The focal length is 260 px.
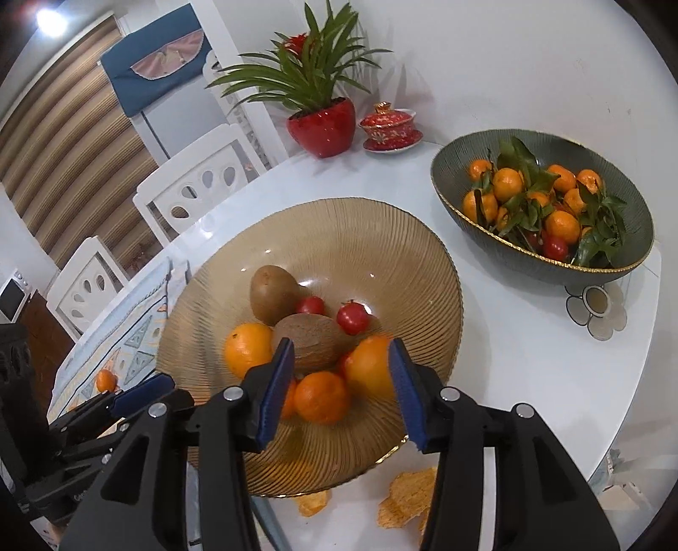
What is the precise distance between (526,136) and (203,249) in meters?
0.587

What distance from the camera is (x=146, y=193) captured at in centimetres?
55.4

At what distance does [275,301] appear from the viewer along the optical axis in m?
0.241

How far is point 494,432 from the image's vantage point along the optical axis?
61 millimetres

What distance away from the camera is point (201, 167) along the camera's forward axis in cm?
61.1

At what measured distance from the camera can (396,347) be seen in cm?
10.9

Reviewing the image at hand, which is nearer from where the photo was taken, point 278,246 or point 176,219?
point 278,246

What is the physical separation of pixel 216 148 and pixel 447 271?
0.703 metres

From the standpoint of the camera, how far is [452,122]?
1.267ft

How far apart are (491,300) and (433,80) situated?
0.398 m

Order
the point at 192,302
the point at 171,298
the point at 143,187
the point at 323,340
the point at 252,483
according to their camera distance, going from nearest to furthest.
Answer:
the point at 252,483, the point at 323,340, the point at 192,302, the point at 171,298, the point at 143,187

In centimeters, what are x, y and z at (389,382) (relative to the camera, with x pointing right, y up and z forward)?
(3.3, -6.7, 16.0)

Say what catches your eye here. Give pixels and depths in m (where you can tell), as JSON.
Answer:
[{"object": "ribbed amber glass bowl", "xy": [339, 229]}, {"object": "motion-blurred orange", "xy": [368, 365], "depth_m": 0.164}]

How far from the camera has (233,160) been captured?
2.121ft

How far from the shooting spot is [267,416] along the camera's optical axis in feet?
0.240

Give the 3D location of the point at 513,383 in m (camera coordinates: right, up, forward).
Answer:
(0.139, -0.083, 0.163)

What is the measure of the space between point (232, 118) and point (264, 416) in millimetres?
923

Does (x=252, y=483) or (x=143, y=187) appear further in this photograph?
(x=143, y=187)
